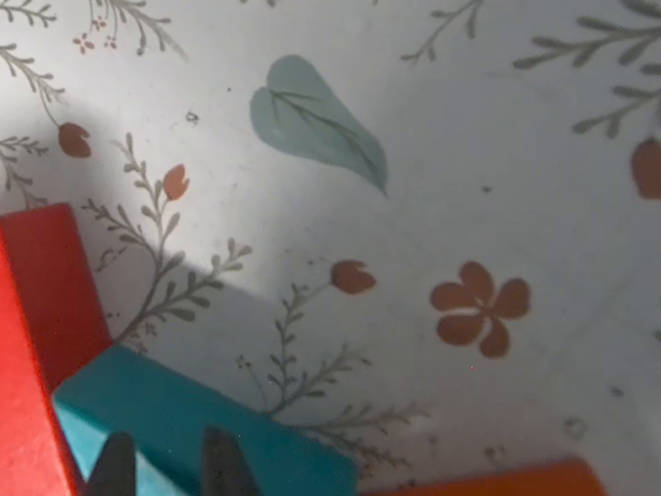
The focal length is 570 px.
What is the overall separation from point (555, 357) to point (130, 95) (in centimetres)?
9.7

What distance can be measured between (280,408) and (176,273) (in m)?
0.034

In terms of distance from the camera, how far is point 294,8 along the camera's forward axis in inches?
4.53

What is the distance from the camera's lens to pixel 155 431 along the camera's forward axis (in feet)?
0.356

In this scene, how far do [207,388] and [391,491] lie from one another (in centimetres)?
4.0

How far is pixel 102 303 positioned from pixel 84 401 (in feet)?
0.093

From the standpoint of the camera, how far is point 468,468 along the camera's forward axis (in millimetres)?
128

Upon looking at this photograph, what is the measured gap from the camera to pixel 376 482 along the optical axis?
0.427 feet

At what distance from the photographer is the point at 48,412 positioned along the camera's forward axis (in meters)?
0.105

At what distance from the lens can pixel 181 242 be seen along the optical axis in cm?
12.6

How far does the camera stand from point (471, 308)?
0.123 metres

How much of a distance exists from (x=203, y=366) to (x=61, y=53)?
76mm

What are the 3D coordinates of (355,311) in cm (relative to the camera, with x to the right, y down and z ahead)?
(0.4, 1.1, 12.5)

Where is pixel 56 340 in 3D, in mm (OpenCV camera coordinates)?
(-55, 18, 110)

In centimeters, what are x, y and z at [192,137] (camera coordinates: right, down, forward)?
(-3.1, -2.3, 12.2)

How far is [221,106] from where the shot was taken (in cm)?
12.0

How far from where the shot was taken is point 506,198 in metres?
0.118

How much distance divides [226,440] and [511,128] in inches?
2.86
